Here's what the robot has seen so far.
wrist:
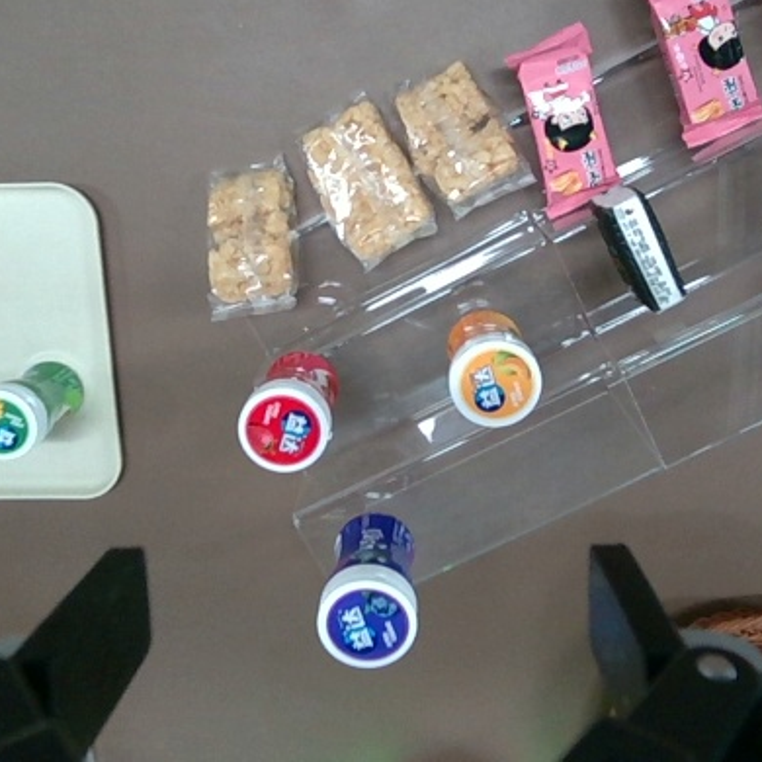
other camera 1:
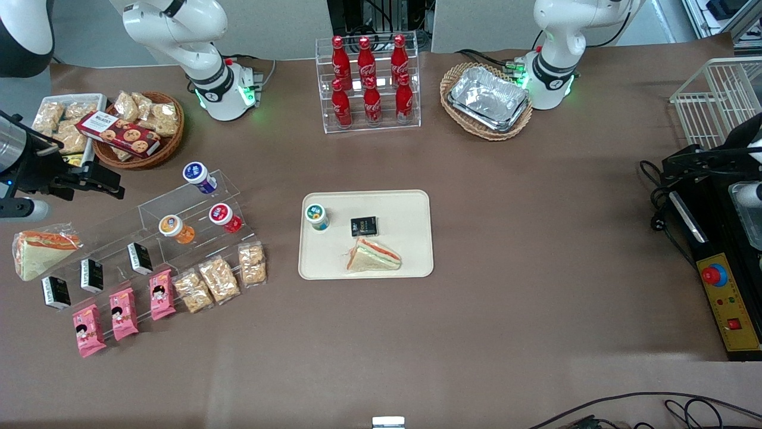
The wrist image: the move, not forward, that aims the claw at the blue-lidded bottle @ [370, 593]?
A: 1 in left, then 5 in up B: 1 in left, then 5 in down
B: 1 in left, then 5 in down

